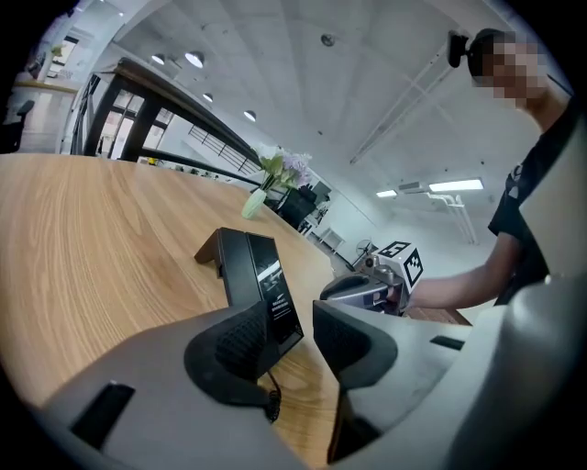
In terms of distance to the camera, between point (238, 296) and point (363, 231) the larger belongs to point (363, 231).
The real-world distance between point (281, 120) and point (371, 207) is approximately 4.88m.
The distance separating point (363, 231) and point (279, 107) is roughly 5.73m.
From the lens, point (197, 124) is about 0.41m away.
